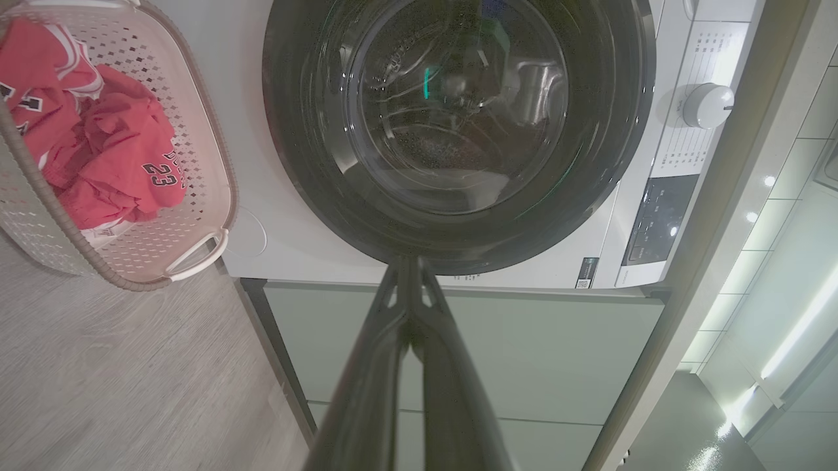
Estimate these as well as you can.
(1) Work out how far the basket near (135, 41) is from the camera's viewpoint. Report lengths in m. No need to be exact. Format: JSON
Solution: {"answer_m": 0.37}
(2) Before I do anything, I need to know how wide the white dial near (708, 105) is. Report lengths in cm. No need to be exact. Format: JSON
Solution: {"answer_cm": 6}
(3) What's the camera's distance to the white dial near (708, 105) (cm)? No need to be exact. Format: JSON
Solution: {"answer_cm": 40}
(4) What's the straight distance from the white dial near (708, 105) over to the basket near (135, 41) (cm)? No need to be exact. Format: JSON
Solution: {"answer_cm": 73}
